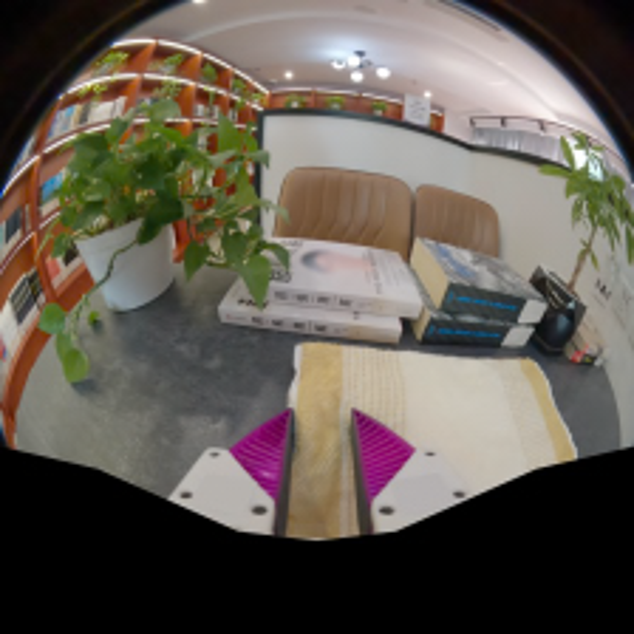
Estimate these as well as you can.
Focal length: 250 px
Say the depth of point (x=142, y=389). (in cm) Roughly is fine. Its depth is about 20 cm.
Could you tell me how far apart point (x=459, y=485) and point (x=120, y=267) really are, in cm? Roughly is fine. 39 cm
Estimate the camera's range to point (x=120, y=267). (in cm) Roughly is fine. Point (x=120, y=267) sits about 25 cm away.
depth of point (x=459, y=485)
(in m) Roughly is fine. Point (x=459, y=485) sits about 0.06 m away.
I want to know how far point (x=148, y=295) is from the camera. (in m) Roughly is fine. Depth: 0.30 m.
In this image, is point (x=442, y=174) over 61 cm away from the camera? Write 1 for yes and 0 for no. 1
